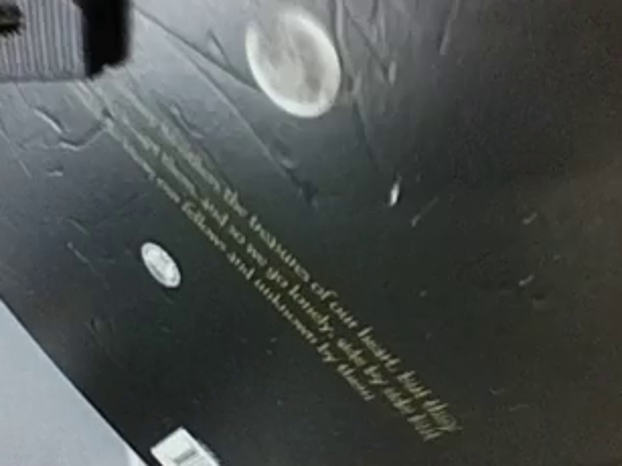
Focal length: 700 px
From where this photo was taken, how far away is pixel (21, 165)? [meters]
0.148 m
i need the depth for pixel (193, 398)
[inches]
6.1 in
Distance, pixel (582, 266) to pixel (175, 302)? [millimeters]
85 mm
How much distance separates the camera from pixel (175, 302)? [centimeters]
13.8 cm
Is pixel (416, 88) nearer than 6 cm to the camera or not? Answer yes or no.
no
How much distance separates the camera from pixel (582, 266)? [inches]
3.1 in
